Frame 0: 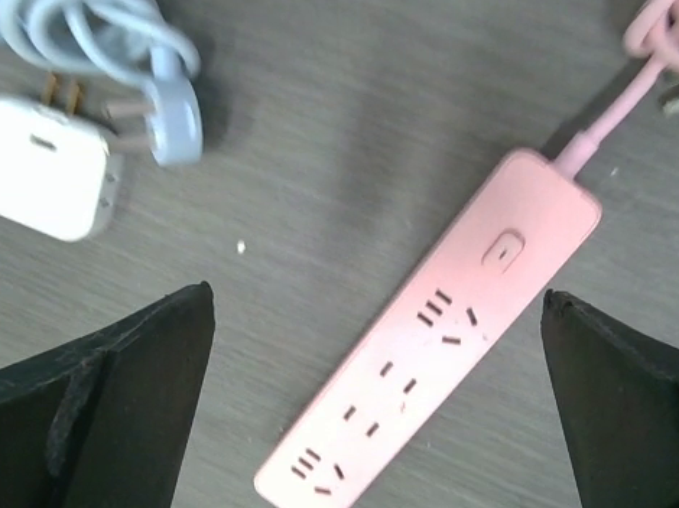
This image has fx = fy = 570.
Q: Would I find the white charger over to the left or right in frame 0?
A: left
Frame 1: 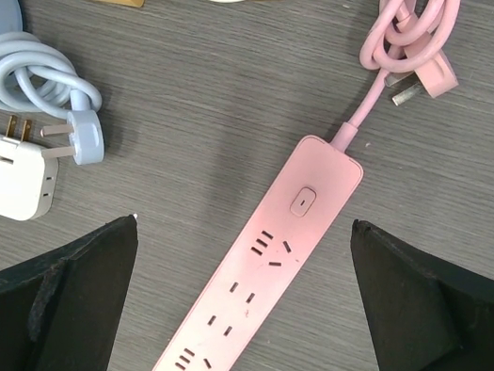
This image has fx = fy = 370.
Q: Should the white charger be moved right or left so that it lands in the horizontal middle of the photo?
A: right
